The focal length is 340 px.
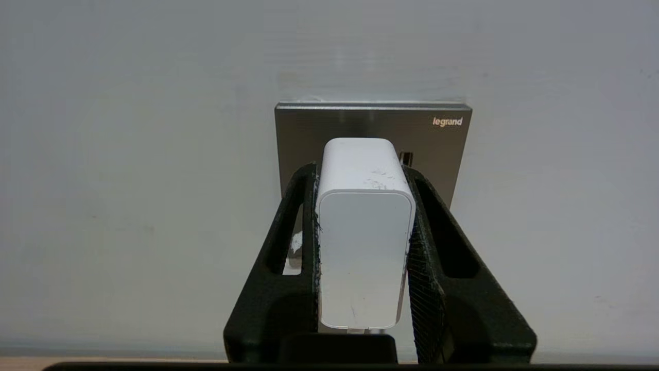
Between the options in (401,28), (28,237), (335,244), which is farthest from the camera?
(28,237)

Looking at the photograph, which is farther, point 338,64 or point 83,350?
point 83,350

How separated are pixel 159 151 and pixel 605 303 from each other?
31.4cm

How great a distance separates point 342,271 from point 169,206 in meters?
0.133

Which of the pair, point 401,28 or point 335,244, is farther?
point 401,28

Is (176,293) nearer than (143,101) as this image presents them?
No

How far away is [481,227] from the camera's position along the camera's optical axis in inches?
7.99

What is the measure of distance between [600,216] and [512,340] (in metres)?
0.187

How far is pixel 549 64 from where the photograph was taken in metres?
0.158

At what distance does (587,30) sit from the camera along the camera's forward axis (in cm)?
15.1

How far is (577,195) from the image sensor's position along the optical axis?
7.64 inches

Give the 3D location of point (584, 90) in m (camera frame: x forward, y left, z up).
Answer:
(0.164, -0.125, 0.050)

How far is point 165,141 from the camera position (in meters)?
0.177

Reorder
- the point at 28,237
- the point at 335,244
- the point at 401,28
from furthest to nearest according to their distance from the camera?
the point at 28,237, the point at 401,28, the point at 335,244

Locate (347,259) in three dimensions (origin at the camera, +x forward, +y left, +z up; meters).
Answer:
(0.106, -0.005, -0.022)

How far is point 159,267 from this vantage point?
21.9 centimetres

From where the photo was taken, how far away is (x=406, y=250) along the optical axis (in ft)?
0.342

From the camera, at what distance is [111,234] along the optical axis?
20.6 centimetres

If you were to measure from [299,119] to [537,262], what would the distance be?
182 millimetres

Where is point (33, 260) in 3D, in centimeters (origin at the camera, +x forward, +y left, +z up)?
(21.8, 19.7, -4.7)

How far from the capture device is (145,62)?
6.26 inches

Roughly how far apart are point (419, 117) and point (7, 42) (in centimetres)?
19.8

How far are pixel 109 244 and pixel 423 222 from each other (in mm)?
203
